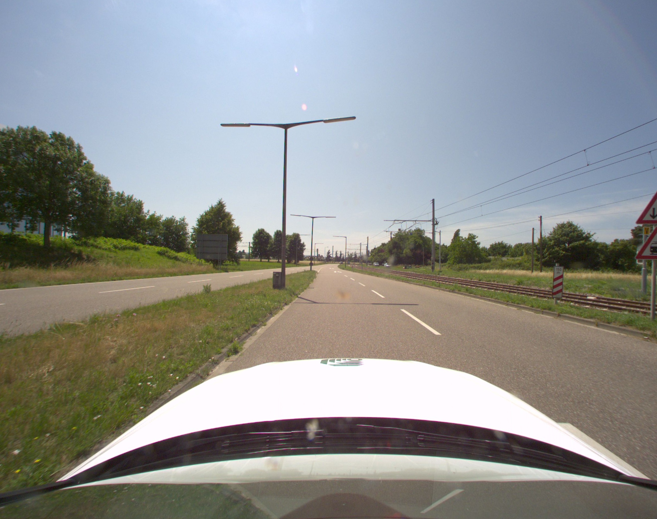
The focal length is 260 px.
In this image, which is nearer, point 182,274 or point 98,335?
point 98,335

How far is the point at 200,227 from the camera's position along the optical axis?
35.8 metres

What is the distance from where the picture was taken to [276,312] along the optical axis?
7721 millimetres

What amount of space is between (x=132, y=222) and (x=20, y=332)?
64.5m

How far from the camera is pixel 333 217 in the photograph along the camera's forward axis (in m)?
41.5

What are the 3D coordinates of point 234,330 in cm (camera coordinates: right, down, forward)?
(-191, 143, 535)

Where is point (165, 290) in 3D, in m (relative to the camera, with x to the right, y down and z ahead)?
(-8.01, 1.52, 12.98)

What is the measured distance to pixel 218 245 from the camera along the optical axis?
1286 inches

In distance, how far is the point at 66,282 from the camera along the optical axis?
13915 mm

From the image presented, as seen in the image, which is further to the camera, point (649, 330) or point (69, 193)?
point (69, 193)

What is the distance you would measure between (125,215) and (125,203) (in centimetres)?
489

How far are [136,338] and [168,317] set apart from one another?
5.97 ft

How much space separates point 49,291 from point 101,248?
23961 mm

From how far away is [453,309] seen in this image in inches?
321

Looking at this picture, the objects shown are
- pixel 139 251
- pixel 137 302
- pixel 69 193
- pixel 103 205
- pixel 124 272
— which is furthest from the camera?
pixel 139 251

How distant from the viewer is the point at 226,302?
803 cm

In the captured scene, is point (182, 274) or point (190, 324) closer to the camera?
point (190, 324)

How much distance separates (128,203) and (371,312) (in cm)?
6272

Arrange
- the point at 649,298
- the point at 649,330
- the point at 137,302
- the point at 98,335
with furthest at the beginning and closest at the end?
the point at 649,298 → the point at 137,302 → the point at 649,330 → the point at 98,335

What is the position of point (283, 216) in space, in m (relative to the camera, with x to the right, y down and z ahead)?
(-2.35, -2.26, 13.67)

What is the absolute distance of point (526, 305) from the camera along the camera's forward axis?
26.1ft

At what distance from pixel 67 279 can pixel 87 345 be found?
16163mm

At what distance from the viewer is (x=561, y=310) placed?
22.6 ft
